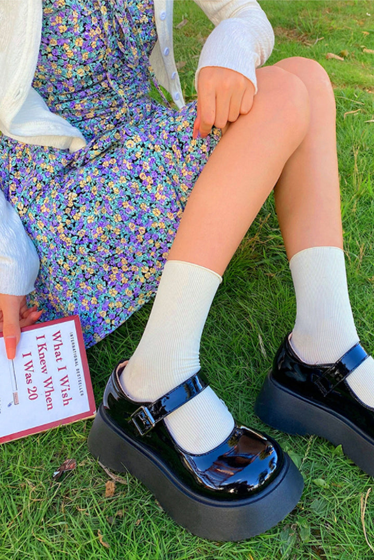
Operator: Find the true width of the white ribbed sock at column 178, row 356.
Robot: Around 7.5 cm, I'd say.
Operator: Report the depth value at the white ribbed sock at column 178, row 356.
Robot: Estimated at 82.4 cm.
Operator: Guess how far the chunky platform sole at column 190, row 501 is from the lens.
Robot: Its depth is about 82.4 cm.
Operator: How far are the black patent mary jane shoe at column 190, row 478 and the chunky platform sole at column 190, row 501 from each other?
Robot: roughly 2.5 cm
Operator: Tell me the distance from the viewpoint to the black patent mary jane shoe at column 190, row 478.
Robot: About 82.4 cm.
